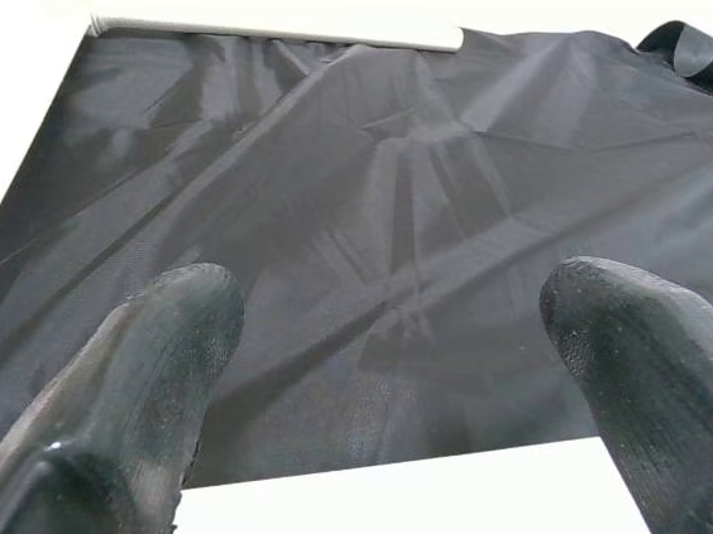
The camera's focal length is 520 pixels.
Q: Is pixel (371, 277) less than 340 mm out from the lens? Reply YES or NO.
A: YES
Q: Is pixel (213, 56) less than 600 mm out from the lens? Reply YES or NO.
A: YES
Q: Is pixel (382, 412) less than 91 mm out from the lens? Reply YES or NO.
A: NO
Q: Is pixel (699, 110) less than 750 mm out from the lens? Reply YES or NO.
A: YES
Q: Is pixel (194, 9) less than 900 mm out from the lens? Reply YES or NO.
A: YES
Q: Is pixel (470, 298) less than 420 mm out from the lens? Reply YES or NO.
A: YES
